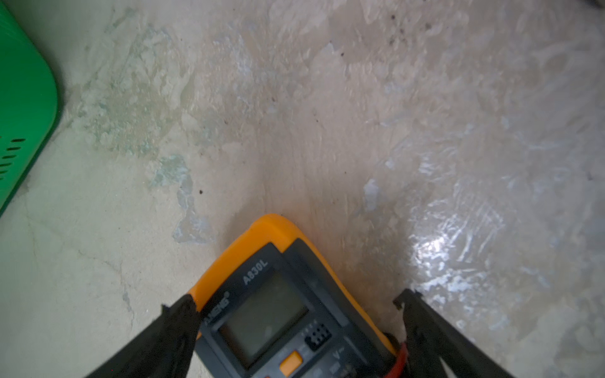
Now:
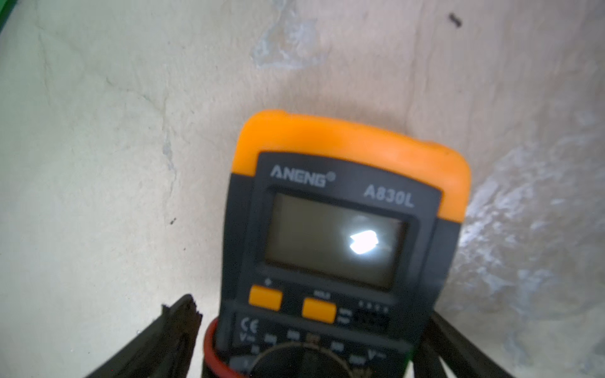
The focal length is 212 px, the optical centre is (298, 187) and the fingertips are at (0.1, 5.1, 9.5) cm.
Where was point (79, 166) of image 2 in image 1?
[62, 311]
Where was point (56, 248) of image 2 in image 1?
[45, 377]
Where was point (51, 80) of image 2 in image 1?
[38, 251]
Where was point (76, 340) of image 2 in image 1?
out of view
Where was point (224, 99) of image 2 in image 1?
[159, 263]
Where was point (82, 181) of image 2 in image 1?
[65, 322]
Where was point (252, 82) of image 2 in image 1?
[175, 252]
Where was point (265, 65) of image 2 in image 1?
[182, 243]
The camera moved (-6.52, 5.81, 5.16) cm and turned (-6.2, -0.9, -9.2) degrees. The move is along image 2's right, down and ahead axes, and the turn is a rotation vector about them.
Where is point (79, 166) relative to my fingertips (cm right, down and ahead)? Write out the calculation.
Same point in image 1: (62, 311)
Lens distortion: small, but non-square pixels can throw off triangulation
Depth ~ 13.8 cm
Right of the camera = (x - centre x) * depth / focal length = (79 - 298) * 13.8 / 212 = -14.3 cm
Down from the camera = (y - centre y) * depth / focal length = (166 - 187) * 13.8 / 212 = -1.4 cm
From the fingertips = (right, down, depth) - fingertips = (-14.3, -1.4, 13.8) - (0.1, 5.1, 9.5) = (-14.4, -6.5, 4.3) cm
Would the fingertips close on that exact spot? no
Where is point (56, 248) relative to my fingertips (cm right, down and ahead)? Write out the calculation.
Same point in image 1: (45, 377)
Lens distortion: small, but non-square pixels can throw off triangulation
Depth ~ 15.8 cm
Right of the camera ~ -18.1 cm
Down from the camera ~ 4.2 cm
From the fingertips = (right, down, depth) - fingertips = (-18.1, 4.2, 15.8) - (0.1, 5.1, 9.5) = (-18.2, -0.9, 6.3) cm
Would the fingertips close on that exact spot? no
